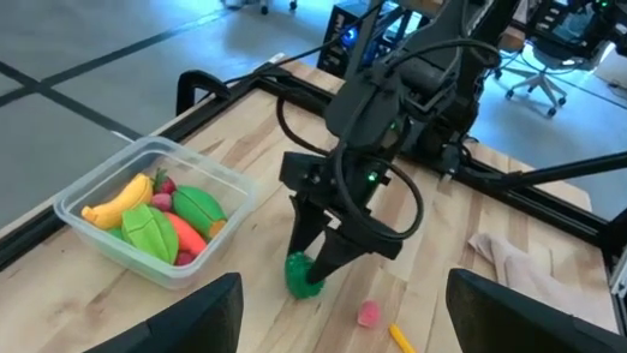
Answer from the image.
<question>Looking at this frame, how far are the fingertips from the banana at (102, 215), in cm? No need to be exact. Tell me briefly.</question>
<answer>Right now, the banana at (102, 215) is 40cm from the gripper tips.</answer>
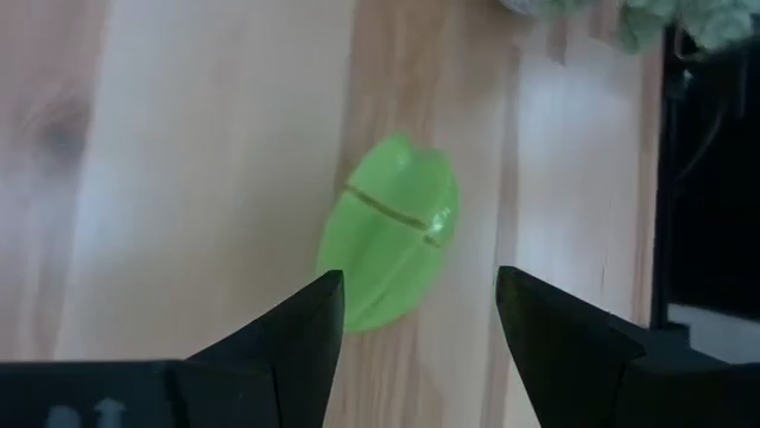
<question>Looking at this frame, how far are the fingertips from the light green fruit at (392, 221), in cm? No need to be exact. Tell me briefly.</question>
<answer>Right now, the light green fruit at (392, 221) is 3cm from the gripper tips.</answer>
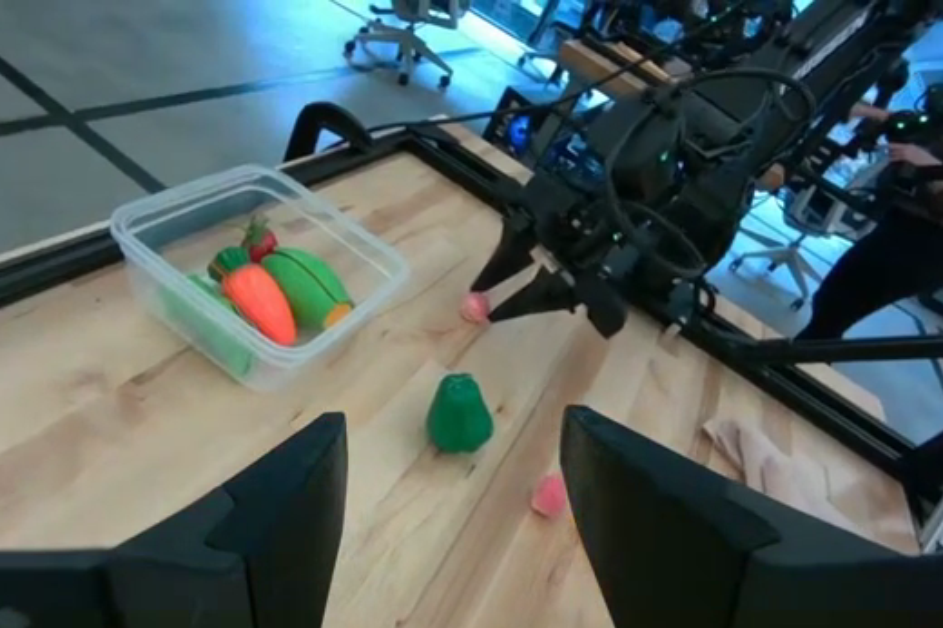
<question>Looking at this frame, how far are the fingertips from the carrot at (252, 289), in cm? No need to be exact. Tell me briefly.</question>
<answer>Right now, the carrot at (252, 289) is 35cm from the gripper tips.</answer>
